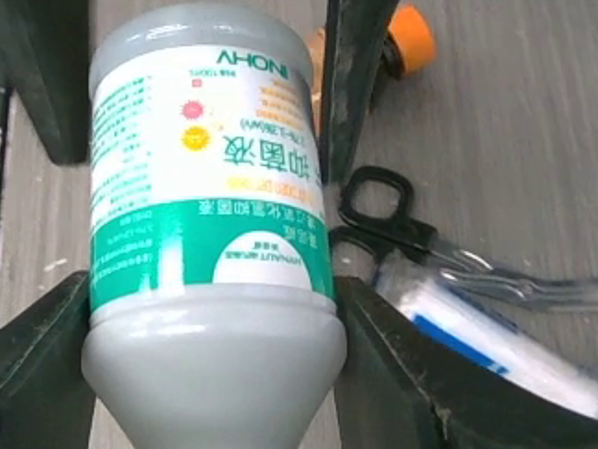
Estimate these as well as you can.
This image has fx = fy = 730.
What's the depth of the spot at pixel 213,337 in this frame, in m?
0.105 m
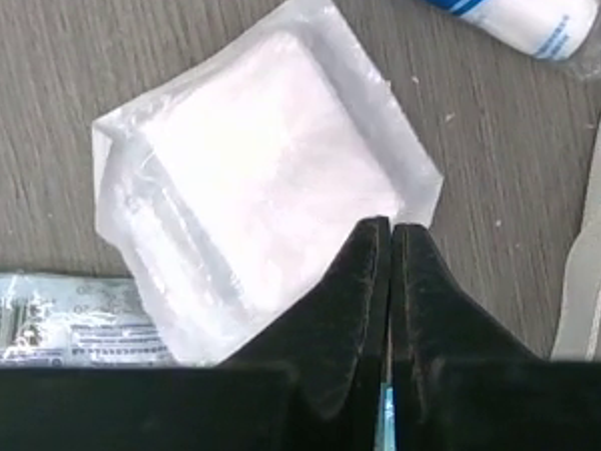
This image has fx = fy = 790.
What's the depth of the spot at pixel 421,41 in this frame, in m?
0.278 m
